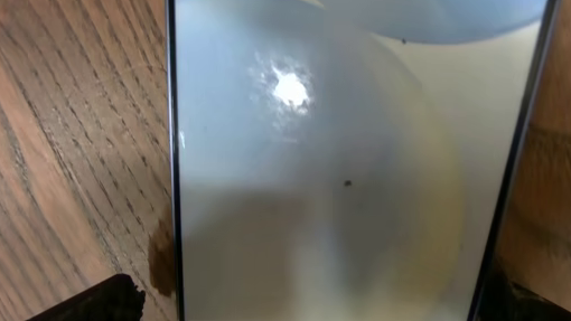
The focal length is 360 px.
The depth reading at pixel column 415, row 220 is 8.4 centimeters.
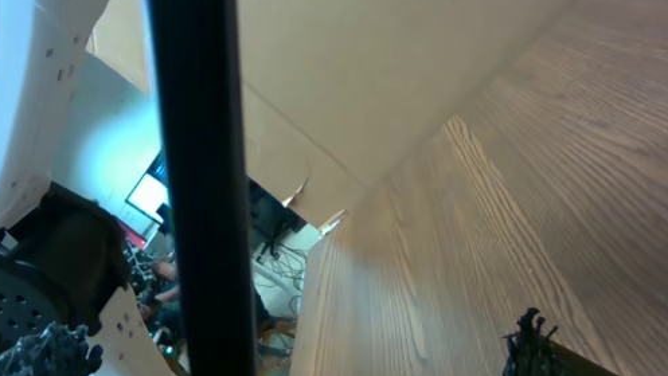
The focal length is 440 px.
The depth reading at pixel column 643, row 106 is 47.2 centimeters.
